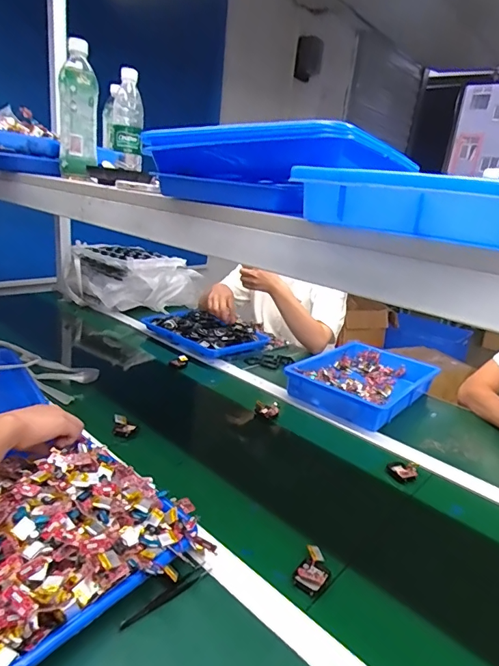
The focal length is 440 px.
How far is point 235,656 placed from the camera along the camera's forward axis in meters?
0.428

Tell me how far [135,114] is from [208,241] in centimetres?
55.4

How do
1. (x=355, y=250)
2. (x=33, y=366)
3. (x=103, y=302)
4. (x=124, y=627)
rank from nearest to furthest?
(x=355, y=250) → (x=124, y=627) → (x=33, y=366) → (x=103, y=302)

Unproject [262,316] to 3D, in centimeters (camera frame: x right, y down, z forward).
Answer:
(4.2, -5.1, 139.3)

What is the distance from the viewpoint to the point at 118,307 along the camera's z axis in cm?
137.5

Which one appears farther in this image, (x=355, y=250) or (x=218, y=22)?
(x=218, y=22)

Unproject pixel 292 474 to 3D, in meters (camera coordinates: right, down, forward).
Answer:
(0.141, 0.468, 1.445)

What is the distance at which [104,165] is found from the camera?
0.724 metres

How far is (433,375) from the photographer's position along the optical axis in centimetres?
103.9

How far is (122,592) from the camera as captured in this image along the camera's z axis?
0.451 meters

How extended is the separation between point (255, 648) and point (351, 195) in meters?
0.438

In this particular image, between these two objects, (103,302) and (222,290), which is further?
(103,302)

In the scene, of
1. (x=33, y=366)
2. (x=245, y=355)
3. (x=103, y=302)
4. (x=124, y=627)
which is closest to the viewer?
(x=124, y=627)

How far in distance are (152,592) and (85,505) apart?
0.402ft

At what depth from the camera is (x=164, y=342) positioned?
123.6cm

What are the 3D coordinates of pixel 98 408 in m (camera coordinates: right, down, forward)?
(-0.334, 0.167, 0.966)

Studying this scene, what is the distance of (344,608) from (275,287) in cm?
78.8

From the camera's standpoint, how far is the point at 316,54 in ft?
8.189

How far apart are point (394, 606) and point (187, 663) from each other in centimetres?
23.8

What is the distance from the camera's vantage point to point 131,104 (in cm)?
88.1

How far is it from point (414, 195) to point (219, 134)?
0.193 metres

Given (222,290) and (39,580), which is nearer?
(39,580)

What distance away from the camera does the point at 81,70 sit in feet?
2.268
